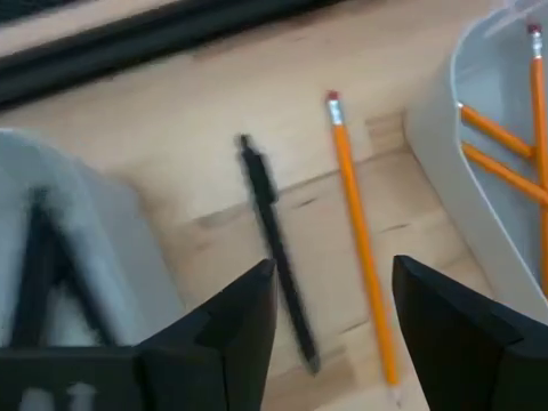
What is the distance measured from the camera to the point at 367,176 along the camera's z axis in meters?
0.220

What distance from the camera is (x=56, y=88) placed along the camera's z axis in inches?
8.71

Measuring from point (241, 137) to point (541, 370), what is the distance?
19.0 centimetres

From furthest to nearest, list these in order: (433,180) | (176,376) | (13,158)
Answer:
1. (433,180)
2. (13,158)
3. (176,376)

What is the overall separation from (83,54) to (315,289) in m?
0.187

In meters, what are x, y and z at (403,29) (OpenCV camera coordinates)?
(0.079, -0.108, 0.221)

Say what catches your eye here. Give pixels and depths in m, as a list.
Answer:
- orange wooden pencil (361, 233): 0.215 m
- thin black pen (276, 251): 0.215 m

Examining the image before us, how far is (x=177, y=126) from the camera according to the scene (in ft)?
0.726

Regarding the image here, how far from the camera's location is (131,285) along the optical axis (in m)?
0.219

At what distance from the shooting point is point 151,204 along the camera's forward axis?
8.70 inches

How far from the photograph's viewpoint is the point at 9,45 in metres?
0.212

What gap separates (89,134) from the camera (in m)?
0.222

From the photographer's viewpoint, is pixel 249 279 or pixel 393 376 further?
pixel 393 376

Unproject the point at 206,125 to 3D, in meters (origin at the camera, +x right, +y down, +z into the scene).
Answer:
(-0.040, -0.047, 0.221)

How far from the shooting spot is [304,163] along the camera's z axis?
8.67 inches

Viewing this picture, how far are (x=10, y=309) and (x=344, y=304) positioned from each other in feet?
0.626

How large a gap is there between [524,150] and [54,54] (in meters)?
0.272

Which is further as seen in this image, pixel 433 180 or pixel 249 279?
pixel 433 180
